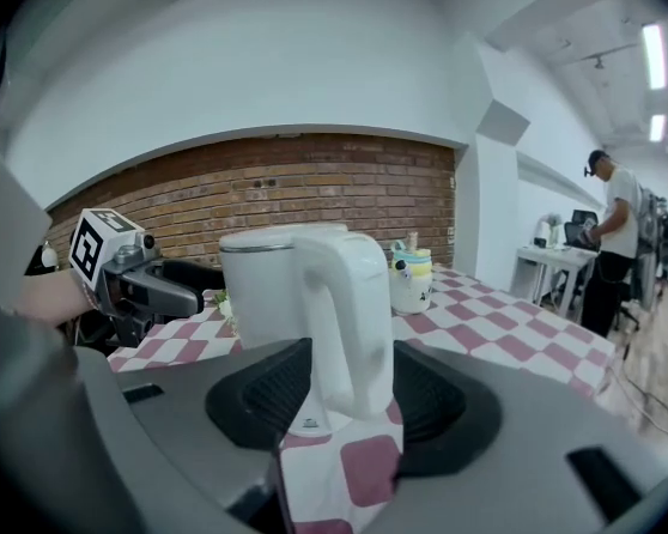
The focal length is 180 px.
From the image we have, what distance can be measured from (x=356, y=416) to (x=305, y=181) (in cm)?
89.2

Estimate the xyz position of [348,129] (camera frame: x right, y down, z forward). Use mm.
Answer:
(60, -627, 698)

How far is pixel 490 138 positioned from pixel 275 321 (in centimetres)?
131.2

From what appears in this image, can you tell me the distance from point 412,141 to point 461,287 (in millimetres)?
821

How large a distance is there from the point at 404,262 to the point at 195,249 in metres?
0.99

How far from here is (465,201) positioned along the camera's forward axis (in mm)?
863

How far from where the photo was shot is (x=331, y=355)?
0.502 ft

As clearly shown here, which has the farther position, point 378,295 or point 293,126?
point 293,126

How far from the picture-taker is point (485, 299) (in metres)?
0.45

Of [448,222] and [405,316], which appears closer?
[405,316]

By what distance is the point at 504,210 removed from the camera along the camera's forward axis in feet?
2.56

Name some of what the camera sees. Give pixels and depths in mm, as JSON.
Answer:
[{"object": "handle", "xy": [352, 313], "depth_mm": 96}]

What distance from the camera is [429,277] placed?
432mm

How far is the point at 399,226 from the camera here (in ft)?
3.07

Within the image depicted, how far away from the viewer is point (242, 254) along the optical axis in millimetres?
133

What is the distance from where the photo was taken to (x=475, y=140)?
66.9 centimetres

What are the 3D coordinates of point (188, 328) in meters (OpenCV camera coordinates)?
(-0.407, 0.175, 0.425)

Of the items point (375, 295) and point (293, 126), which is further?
point (293, 126)
